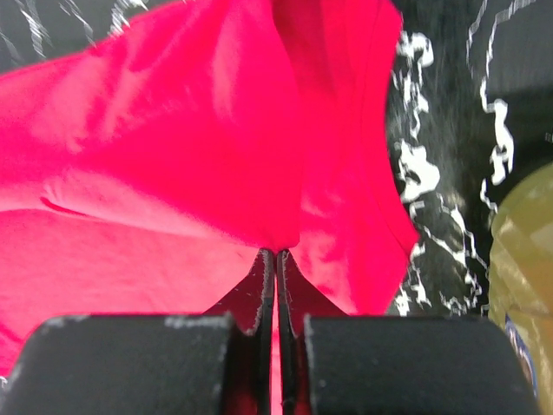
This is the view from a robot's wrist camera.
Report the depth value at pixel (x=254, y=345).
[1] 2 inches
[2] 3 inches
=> 1
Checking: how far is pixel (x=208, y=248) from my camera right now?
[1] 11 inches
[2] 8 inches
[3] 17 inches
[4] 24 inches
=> 1
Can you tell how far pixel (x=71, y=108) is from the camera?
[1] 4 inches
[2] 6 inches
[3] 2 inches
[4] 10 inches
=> 4
